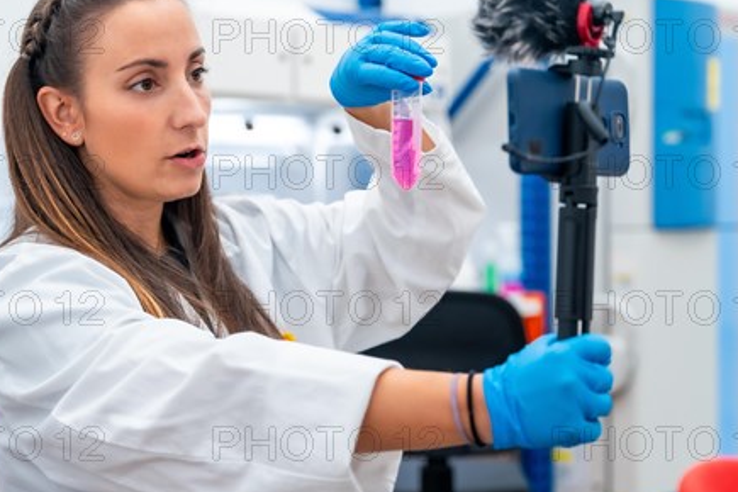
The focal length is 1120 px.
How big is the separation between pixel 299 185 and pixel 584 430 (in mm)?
2006

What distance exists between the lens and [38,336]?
1.06 m

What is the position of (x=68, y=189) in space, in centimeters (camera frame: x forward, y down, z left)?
(124, -6, 33)

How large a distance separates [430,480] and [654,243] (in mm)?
915

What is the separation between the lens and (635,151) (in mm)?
2880

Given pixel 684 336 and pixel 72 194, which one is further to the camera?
pixel 684 336

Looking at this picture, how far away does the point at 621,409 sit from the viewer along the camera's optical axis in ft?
9.57

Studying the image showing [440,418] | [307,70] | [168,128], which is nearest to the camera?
[440,418]

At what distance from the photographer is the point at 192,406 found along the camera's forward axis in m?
0.95

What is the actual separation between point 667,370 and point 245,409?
7.21 feet

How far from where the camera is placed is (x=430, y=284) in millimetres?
1455

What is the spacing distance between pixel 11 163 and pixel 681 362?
215cm

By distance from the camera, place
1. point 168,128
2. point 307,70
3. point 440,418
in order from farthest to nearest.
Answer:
1. point 307,70
2. point 168,128
3. point 440,418

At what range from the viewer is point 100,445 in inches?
38.9

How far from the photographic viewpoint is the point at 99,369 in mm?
989

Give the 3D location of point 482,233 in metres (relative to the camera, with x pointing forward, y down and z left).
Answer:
(3.28, -0.04, -0.33)

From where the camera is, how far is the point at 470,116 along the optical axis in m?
3.31

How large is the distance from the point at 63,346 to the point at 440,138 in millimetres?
575

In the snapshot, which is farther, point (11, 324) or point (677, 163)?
point (677, 163)

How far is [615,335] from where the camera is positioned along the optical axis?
2900 mm

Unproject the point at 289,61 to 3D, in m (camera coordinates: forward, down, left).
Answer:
(2.72, -0.45, 0.19)

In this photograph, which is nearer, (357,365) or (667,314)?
(357,365)

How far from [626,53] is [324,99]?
79cm
